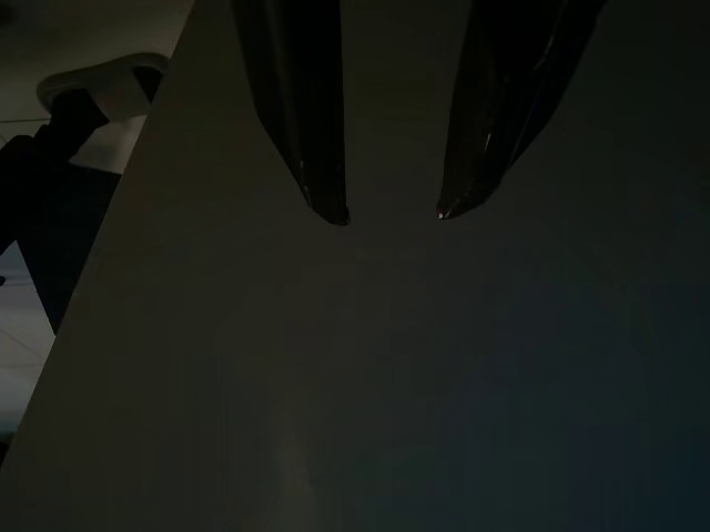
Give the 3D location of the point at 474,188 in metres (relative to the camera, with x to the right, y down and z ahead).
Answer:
(0.024, -0.016, 0.087)

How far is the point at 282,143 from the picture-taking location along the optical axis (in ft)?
0.253

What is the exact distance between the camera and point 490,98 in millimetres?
71

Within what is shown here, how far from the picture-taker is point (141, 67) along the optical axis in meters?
0.783

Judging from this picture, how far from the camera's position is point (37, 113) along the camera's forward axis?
868 mm

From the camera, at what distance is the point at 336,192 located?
87 millimetres

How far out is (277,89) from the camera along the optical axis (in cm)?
7.0

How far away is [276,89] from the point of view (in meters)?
0.070

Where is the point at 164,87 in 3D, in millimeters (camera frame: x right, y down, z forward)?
(-164, -161, 386)

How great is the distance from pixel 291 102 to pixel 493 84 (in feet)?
0.105

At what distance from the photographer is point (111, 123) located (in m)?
0.886

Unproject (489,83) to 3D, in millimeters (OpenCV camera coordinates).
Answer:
(22, -30, 70)

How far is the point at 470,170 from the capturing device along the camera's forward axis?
0.275 feet
